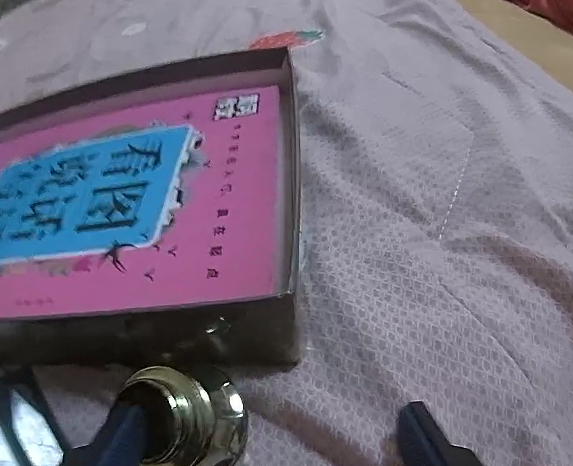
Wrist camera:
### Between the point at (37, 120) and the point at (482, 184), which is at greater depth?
point at (37, 120)

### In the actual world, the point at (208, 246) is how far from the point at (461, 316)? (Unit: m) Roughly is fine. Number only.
0.11

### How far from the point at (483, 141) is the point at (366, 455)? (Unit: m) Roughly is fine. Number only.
0.20

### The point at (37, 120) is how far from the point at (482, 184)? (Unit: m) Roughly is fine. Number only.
0.35

